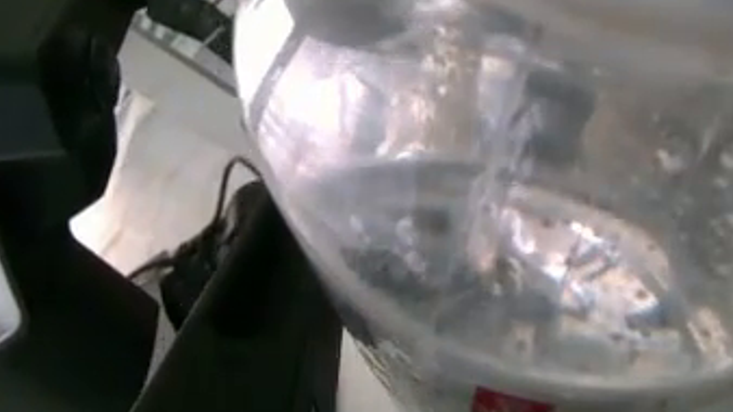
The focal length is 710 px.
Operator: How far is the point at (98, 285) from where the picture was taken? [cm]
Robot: 25.3 cm.
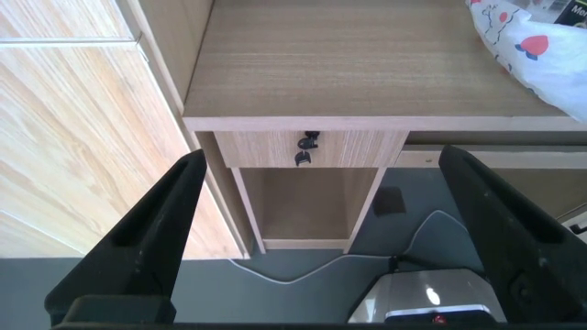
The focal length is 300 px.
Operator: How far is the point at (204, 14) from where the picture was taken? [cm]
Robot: 49.5 cm.
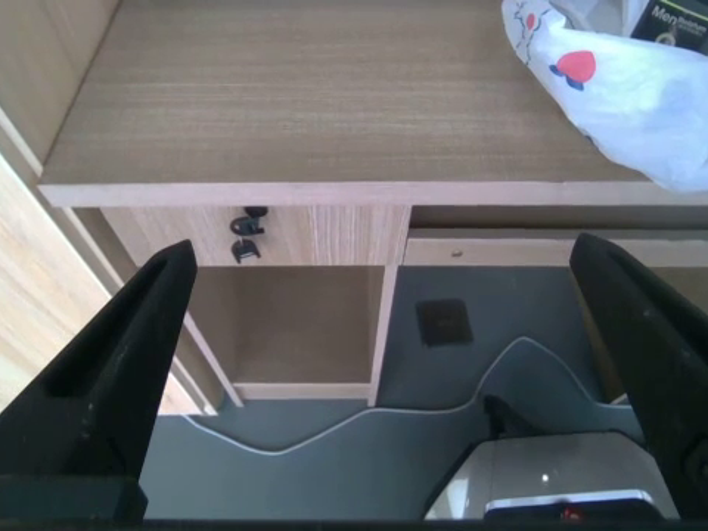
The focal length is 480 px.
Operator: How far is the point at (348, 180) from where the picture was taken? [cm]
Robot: 40.7 cm.
